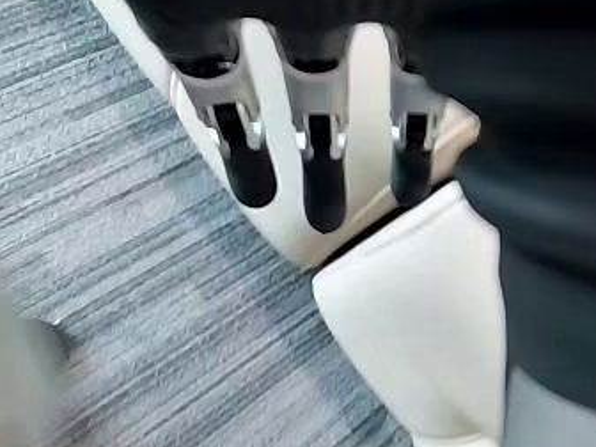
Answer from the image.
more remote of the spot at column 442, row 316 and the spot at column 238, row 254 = the spot at column 238, row 254
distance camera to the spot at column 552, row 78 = 52 millimetres
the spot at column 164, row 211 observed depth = 643 millimetres
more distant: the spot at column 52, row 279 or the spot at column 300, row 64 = the spot at column 52, row 279
